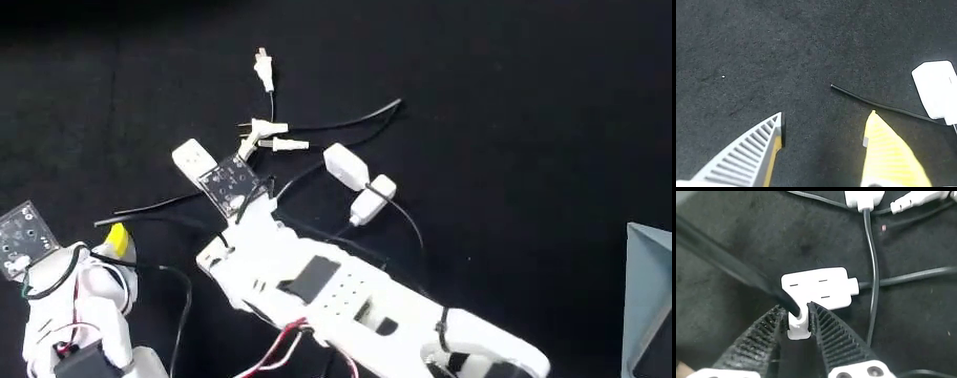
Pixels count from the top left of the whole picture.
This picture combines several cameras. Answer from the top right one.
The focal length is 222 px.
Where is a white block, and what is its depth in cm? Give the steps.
Pixel: (935, 89)
Edges: (929, 61), (951, 125)
Size in pixels = √((951 − 929)² + (125 − 61)²) = 68 px
Real size ≈ 5.9 cm
Distance from the camera = focal length × real size ÷ size in pixels = 222 × 5.9 ÷ 68 = 19.3 cm
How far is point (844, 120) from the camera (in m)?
0.191
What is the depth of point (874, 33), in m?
0.228
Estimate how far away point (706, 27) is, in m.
0.214
